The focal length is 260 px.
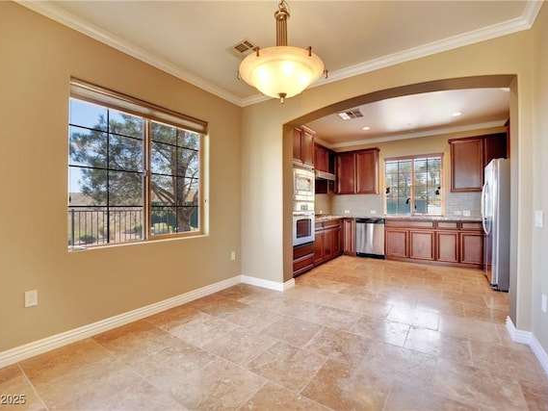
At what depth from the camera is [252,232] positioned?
3.88 meters

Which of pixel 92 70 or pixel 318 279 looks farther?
pixel 318 279

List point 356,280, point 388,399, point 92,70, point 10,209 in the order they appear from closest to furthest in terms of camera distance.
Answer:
point 388,399, point 10,209, point 92,70, point 356,280

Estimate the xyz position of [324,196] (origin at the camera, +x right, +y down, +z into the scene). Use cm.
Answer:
(125, -22, 637)

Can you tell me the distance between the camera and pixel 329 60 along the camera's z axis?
2.81 meters

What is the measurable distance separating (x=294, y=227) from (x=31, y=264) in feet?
9.63

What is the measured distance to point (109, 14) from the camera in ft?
7.26

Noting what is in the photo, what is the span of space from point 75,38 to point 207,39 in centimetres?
113

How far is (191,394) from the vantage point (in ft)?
5.30

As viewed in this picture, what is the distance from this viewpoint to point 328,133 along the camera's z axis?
5491 mm

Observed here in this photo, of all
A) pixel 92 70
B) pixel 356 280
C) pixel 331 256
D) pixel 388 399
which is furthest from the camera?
pixel 331 256

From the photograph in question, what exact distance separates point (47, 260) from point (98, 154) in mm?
1021

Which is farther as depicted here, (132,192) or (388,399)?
(132,192)

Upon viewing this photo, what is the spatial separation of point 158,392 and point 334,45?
3.22 m

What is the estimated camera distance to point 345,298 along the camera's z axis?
322 cm

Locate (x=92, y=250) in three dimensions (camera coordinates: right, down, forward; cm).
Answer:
(-165, 41, 238)

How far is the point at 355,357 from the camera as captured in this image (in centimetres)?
197

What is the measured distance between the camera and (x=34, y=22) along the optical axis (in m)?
2.08

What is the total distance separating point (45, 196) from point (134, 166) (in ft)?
2.66

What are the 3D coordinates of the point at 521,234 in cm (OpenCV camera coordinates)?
(213, 25, 216)

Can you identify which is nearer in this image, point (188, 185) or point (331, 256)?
point (188, 185)

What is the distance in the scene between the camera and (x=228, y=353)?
2.05 m

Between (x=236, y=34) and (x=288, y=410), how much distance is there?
9.77ft
